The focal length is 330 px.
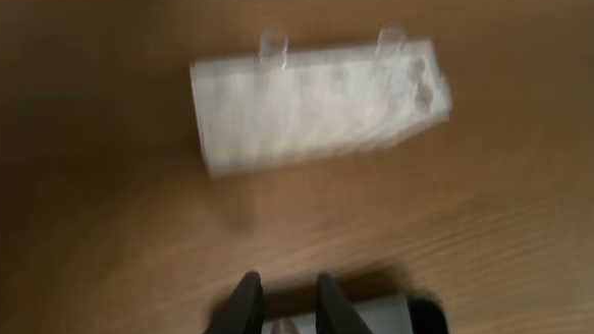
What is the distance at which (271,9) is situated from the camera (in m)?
0.325

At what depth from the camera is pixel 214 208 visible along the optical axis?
0.285 metres

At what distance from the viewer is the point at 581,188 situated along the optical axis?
36.7cm

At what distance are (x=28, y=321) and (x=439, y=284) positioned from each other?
1.142 ft

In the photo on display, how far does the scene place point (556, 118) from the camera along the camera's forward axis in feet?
1.237

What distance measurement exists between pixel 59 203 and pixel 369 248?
0.268 meters

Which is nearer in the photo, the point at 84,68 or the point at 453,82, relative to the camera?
the point at 84,68

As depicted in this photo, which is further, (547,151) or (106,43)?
(547,151)

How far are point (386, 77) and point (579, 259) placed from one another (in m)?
0.304

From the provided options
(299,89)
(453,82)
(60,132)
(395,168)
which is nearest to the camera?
(299,89)

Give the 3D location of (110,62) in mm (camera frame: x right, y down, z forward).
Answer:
(-165, -93, 287)

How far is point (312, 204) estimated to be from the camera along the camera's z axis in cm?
30.3

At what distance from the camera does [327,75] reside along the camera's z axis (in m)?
0.227

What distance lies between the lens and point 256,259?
0.935 ft

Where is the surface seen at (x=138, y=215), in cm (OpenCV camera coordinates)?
(-13.3, 4.1, 27.2)

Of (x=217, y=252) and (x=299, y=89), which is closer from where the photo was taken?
(x=299, y=89)

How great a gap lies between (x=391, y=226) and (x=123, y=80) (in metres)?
0.278

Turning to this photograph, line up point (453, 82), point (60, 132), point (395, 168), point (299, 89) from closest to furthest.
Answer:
point (299, 89)
point (60, 132)
point (395, 168)
point (453, 82)

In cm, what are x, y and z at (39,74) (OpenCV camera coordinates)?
(-22.0, -7.9, 27.3)

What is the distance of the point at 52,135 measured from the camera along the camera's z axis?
10.53 inches

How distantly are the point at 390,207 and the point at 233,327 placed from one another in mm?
272

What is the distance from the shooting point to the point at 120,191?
0.272 m
